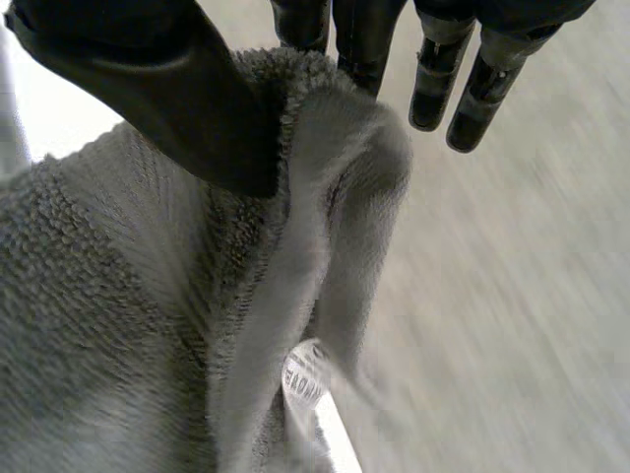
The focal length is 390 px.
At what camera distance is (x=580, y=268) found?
0.48 m

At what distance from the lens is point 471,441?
50.8cm

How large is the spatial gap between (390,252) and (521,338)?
0.20 m

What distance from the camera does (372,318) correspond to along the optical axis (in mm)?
575

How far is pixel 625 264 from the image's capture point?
0.46m

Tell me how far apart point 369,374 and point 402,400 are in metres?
0.06

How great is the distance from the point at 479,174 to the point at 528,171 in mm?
60

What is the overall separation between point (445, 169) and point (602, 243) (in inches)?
8.40

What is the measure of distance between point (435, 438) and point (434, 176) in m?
0.36

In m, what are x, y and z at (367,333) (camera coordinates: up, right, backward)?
(-0.149, 0.083, -0.576)

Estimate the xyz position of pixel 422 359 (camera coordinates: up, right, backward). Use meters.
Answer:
(-0.176, 0.156, -0.542)

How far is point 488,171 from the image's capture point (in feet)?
1.75

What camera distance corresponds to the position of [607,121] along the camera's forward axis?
1.589ft

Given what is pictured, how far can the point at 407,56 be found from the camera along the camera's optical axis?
59.5 centimetres

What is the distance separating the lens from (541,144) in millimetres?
511

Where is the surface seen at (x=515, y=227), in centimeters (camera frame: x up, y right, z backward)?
(0.8, 27.1, -51.3)

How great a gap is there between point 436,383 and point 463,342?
68 millimetres

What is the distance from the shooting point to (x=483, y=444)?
1.646 feet
